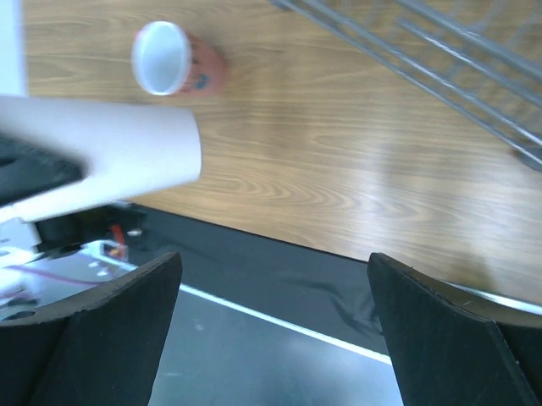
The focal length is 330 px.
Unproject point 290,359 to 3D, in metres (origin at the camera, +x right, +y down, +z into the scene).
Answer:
(0.023, 0.235, 0.498)

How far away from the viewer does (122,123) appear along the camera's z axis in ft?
0.752

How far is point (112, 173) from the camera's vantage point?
0.225m

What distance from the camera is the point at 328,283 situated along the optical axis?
0.451 meters

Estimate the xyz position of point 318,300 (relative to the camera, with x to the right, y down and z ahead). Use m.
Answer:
(0.060, 0.134, 0.462)

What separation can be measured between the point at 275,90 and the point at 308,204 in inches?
6.24

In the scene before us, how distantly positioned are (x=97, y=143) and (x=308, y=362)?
0.417 metres

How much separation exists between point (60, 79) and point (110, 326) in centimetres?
69.7

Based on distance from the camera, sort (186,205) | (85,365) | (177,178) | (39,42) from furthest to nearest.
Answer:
(39,42) > (186,205) > (177,178) > (85,365)

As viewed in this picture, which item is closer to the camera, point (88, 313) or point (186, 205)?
point (88, 313)

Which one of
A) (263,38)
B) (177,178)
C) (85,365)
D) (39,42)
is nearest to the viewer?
(85,365)

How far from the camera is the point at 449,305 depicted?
8.2cm

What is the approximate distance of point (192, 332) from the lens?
1.897ft

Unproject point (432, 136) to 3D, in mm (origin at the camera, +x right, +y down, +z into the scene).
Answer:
(177, -77, 369)

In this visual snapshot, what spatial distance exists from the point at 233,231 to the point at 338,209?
167mm

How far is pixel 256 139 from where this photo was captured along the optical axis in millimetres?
464

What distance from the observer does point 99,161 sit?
8.57 inches

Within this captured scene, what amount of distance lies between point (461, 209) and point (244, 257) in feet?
0.981

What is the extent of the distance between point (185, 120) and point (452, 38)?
287mm

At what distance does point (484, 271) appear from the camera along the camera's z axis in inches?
14.51

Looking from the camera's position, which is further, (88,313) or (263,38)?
(263,38)

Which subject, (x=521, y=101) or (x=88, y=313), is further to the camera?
(x=521, y=101)

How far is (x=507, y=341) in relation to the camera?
2.47 inches
